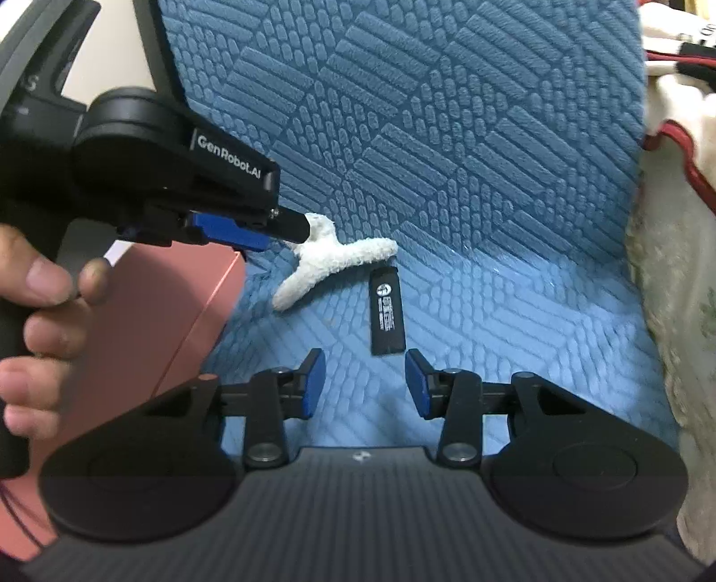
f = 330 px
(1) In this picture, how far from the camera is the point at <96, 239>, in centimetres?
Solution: roughly 11.5 centimetres
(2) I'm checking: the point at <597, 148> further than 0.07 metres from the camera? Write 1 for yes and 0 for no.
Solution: 1
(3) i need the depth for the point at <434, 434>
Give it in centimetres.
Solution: roughly 17.7 centimetres
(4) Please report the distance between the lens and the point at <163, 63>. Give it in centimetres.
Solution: roughly 19.5 centimetres
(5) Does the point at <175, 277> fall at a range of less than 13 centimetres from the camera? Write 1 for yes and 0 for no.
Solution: 0
